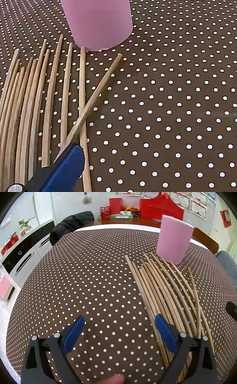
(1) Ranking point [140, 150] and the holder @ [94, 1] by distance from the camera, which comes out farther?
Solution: The holder @ [94, 1].
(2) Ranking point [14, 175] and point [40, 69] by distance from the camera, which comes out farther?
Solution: Point [40, 69].
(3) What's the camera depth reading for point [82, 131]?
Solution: 19.3 cm.
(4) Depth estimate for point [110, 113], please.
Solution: 20.2 cm.
